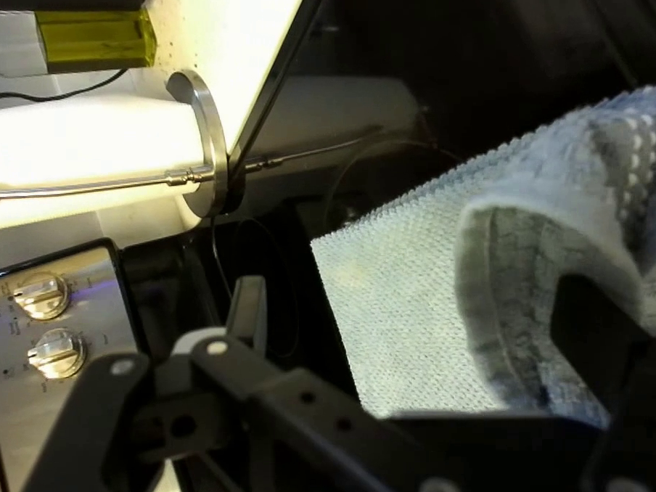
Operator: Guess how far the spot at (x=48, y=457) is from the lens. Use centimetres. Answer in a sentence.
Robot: The spot at (x=48, y=457) is at a depth of 8.4 cm.
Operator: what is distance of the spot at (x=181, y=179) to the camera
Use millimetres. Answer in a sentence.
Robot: The distance from the camera to the spot at (x=181, y=179) is 546 mm.
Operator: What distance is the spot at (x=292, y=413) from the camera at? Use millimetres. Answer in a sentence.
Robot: From where the picture was taken, the spot at (x=292, y=413) is about 89 mm away.
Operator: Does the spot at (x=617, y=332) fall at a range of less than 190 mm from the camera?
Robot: yes
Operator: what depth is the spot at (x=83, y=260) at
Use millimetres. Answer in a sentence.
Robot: The distance between the lens and the spot at (x=83, y=260) is 601 mm.
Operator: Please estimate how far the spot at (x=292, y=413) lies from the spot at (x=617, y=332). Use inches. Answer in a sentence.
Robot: The straight-line distance between the spot at (x=292, y=413) and the spot at (x=617, y=332) is 3.4 in.
